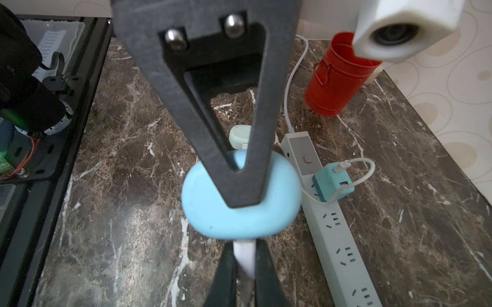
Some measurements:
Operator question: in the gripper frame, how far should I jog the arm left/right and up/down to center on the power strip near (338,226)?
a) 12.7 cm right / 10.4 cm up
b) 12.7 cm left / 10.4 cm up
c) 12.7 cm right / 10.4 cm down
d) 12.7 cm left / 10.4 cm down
c
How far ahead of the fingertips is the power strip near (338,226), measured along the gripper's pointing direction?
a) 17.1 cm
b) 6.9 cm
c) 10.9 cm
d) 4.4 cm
c
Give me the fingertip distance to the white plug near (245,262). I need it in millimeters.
15 mm
